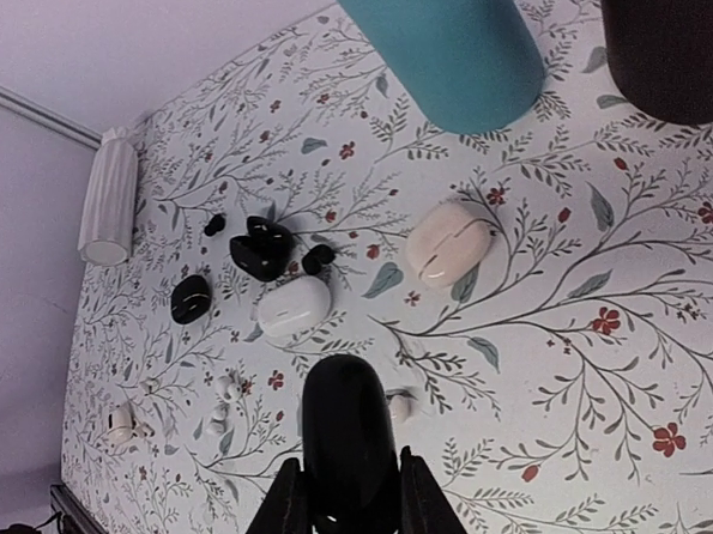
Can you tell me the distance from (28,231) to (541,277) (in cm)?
85.5

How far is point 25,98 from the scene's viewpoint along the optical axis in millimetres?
582

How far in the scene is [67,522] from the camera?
1.640 ft

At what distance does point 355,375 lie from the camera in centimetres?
9.9

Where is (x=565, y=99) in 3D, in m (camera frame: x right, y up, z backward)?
(0.143, 0.114, -0.239)

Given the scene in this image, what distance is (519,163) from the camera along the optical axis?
0.249m

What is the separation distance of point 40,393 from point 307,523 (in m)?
0.838

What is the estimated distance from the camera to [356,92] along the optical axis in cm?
35.6

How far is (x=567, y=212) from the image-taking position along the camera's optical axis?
0.223 m

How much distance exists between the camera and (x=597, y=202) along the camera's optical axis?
21.3 cm

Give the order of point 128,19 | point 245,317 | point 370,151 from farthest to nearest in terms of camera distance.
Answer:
point 128,19, point 245,317, point 370,151

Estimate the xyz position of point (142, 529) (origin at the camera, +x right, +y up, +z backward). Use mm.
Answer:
(-258, -319, -376)

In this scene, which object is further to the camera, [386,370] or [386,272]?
[386,272]

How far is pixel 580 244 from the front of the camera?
0.214 m

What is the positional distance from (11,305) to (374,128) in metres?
0.742

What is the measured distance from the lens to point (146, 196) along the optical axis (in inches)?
22.18

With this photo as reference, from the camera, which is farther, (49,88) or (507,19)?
(49,88)

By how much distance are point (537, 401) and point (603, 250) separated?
9.3 cm

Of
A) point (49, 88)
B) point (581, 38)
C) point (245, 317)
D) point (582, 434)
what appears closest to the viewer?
point (582, 434)

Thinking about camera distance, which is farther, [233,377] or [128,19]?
[128,19]

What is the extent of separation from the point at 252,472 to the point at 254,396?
6.6 cm

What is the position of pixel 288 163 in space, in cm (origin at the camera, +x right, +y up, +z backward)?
(-6.6, 10.0, -38.2)

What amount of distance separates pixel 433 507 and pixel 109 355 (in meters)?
0.585
